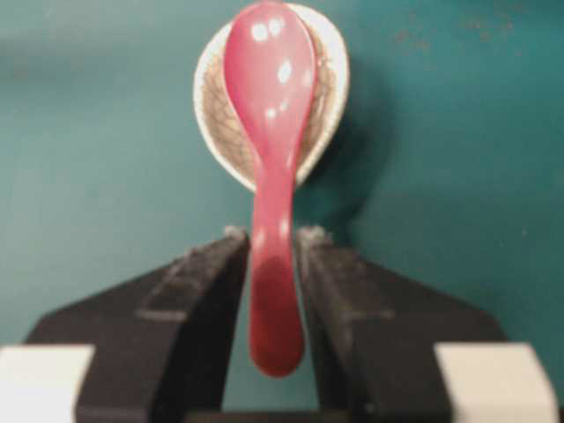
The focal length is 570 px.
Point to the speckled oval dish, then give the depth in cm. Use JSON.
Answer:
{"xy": [325, 97], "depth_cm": 22.0}

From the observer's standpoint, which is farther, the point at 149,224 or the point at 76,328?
the point at 149,224

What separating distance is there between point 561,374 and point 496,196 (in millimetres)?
65

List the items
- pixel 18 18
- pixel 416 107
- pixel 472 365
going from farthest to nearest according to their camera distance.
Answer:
1. pixel 18 18
2. pixel 416 107
3. pixel 472 365

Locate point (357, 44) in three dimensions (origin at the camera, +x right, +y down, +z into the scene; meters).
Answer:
(0.036, -0.080, 0.260)

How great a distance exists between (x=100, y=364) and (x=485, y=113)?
0.193 m

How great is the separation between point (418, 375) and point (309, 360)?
0.124m

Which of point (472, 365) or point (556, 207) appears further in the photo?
point (556, 207)

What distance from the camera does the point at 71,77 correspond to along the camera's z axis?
0.987ft

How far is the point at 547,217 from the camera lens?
0.198 m

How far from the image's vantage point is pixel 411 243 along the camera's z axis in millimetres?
206

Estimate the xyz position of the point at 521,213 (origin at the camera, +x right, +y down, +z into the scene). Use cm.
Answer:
(8.5, -0.2, 20.1)

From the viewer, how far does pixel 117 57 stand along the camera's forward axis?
0.982 feet

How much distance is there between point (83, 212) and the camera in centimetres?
25.2

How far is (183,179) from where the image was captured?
0.248m

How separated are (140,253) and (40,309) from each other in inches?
1.82

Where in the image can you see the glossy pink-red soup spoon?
(270, 114)

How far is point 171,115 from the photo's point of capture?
269mm

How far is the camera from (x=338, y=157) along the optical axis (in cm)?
23.2
